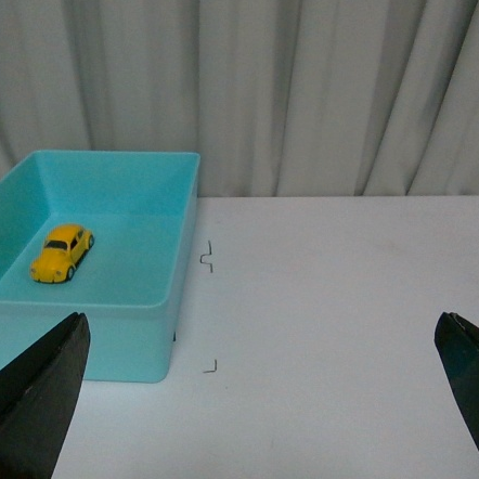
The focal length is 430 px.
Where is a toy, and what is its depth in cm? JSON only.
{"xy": [69, 241], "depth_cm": 51.8}
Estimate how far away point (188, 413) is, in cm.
37.2
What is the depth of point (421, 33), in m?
0.51
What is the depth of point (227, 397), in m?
0.39
